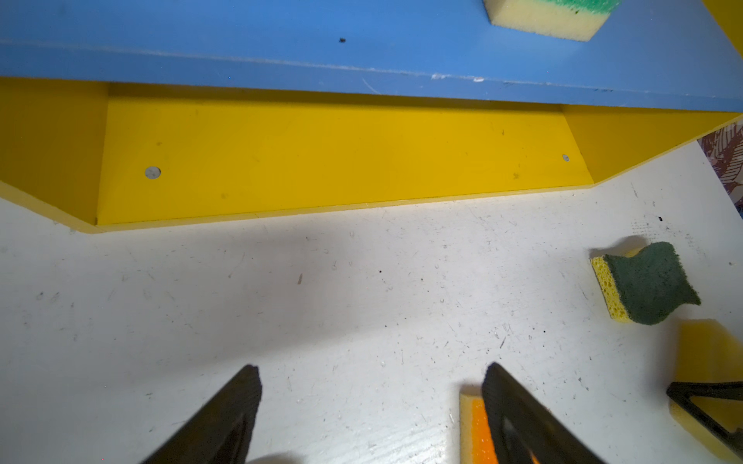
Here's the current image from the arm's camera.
If the hand sits mid-frame, which side of it, left or right, has less room to spare because of the green-topped sponge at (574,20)?
A) right
B) left
A) right
Starting from the centre of the picture, which direction leads toward the green-topped sponge, left or right?
A) left
B) right
B) right
